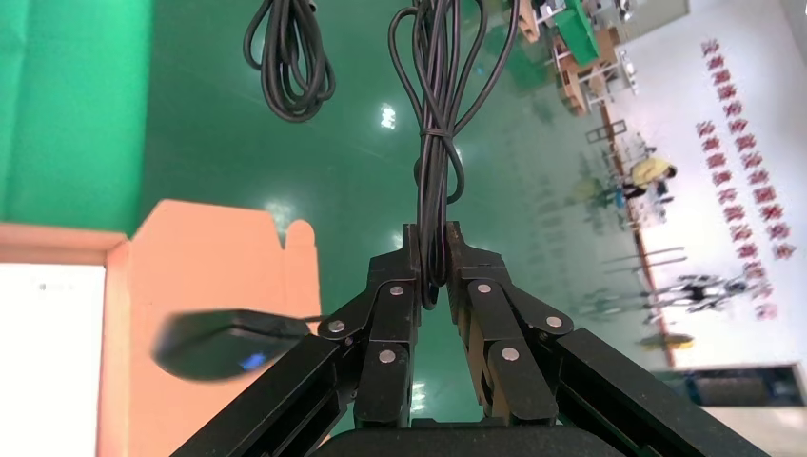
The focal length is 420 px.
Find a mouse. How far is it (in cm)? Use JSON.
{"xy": [224, 345], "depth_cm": 46.1}
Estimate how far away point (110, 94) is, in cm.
46.9
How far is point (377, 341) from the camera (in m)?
0.095
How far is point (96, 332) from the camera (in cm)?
41.6
